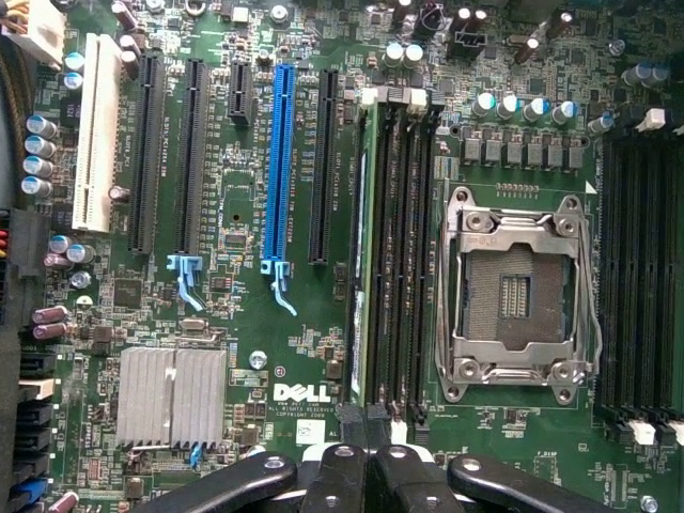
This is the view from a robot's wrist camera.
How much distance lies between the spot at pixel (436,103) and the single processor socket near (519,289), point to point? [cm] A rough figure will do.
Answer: 10 cm
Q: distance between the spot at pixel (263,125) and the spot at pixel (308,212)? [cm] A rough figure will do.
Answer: 5 cm
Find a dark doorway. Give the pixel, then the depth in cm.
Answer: I don't see the dark doorway anywhere in the frame.
